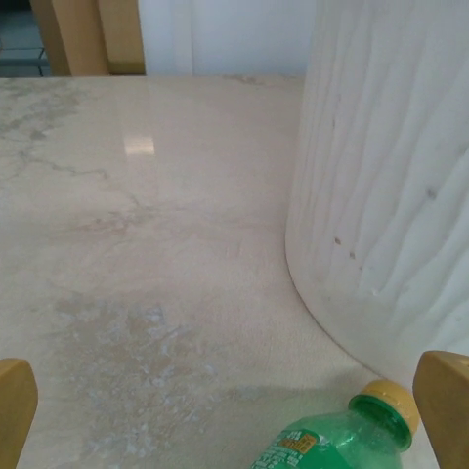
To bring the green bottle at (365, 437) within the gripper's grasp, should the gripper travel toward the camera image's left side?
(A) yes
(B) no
B
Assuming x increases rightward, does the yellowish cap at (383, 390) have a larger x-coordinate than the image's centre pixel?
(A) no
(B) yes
B
